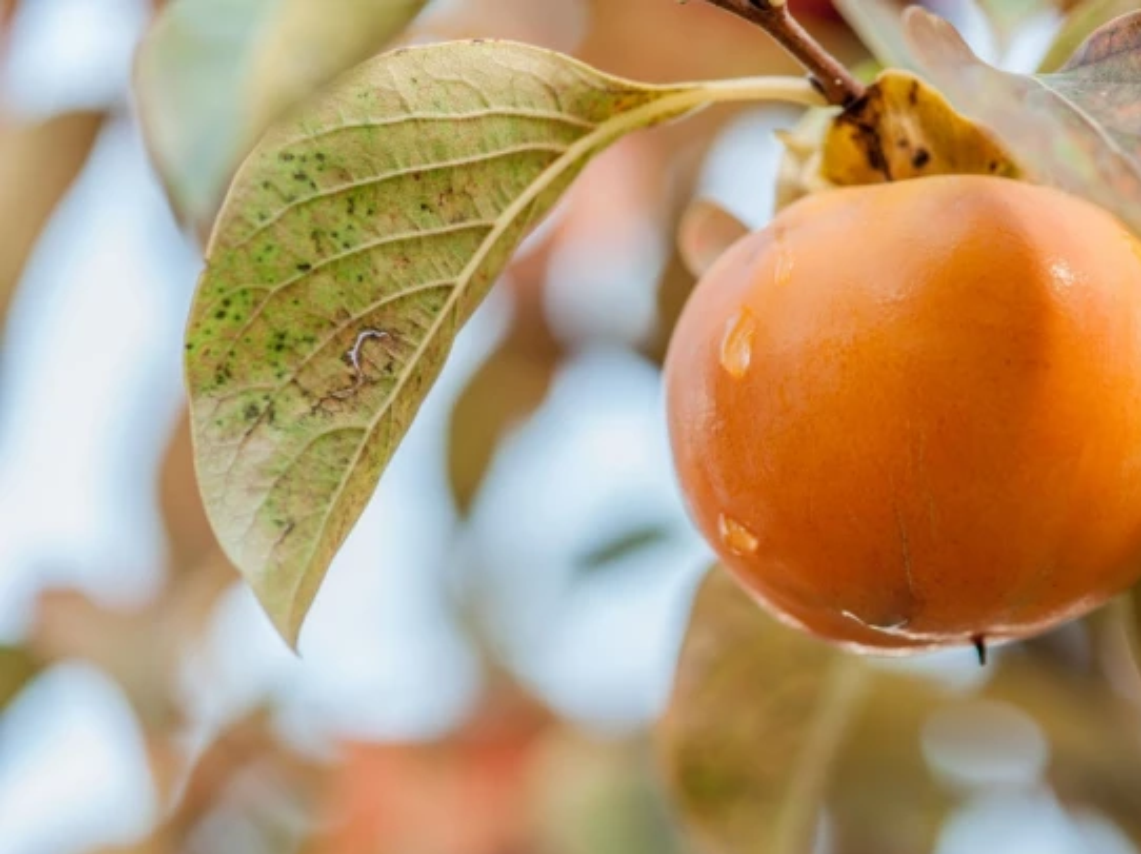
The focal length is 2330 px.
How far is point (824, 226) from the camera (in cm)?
31.0
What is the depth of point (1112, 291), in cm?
30.1
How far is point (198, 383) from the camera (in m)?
0.306
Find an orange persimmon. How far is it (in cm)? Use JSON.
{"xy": [939, 409], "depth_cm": 29.4}
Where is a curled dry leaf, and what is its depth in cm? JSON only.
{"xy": [375, 274], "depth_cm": 31.2}
